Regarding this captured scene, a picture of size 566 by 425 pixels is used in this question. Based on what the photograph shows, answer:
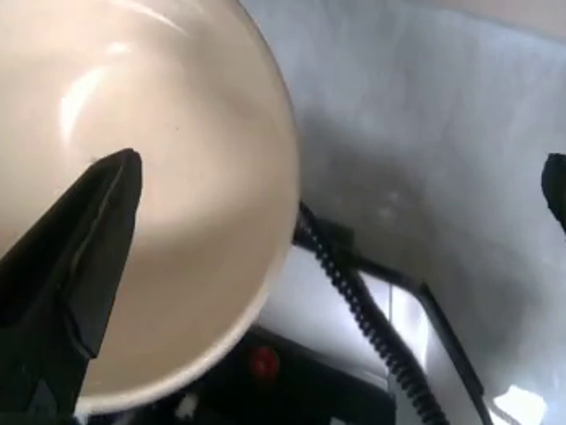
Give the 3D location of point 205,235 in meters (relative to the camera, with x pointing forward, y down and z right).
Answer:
(0.226, 0.009, -0.032)

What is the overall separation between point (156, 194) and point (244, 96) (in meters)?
0.064

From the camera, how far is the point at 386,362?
481mm

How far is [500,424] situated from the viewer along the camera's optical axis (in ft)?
2.296

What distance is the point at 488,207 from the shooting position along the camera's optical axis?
2.232 ft

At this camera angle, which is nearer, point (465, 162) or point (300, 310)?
point (300, 310)

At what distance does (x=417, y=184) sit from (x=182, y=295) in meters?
0.538

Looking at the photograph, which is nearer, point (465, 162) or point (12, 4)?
point (12, 4)

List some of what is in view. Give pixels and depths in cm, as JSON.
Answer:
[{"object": "bowl", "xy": [33, 83], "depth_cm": 21.3}]

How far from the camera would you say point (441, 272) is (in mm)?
703

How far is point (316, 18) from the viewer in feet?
2.370

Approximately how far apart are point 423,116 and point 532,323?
0.300 meters

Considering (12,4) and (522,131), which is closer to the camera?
(12,4)

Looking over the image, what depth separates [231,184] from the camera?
220mm

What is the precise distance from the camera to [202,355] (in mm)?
189

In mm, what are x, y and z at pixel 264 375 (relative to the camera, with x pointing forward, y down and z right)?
(535, 159, -18)

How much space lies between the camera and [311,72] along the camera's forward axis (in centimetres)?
73.1

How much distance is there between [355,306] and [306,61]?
0.388 meters
